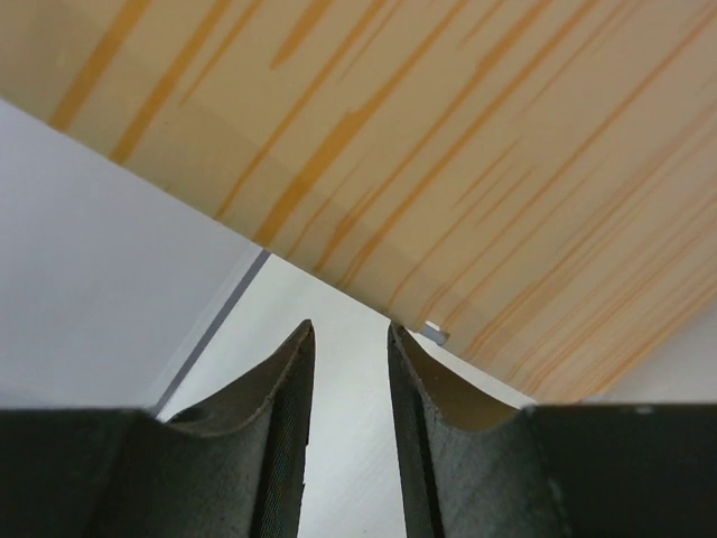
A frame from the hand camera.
What distance is point (323,465) from the camera at?
A: 17 cm
B: 79 cm
C: 36 cm
Answer:
C
Let me know the depth of point (368,256).
A: 29 cm
B: 14 cm
C: 60 cm
D: 123 cm
Answer:
B
What's the range from the camera to point (618,432)?
A: 3 cm
B: 2 cm
C: 9 cm
D: 6 cm
Answer:
A
Estimate the distance that separates point (599,117) and point (323,465).
A: 62 cm
B: 32 cm
Answer:
B
